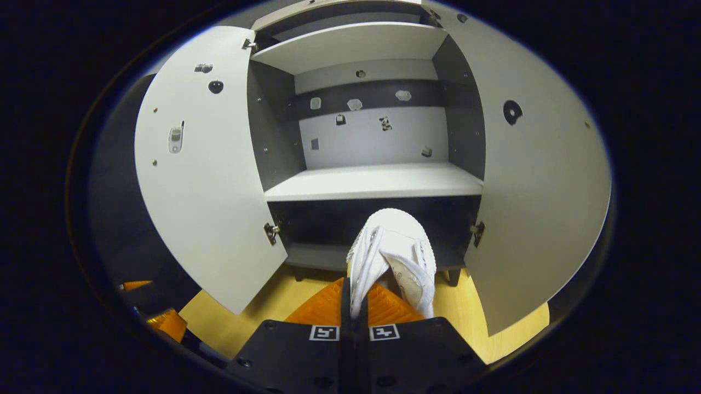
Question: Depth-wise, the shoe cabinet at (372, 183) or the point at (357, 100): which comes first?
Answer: It's the shoe cabinet at (372, 183).

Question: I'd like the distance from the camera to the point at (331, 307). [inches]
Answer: Its depth is about 3.7 in.

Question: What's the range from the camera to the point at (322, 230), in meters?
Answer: About 0.566 m.

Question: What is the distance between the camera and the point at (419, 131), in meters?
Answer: Somewhere near 0.493 m.

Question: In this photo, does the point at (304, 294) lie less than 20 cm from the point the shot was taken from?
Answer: Nope.

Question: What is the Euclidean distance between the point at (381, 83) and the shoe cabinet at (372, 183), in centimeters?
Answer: Looks like 40.0 cm.

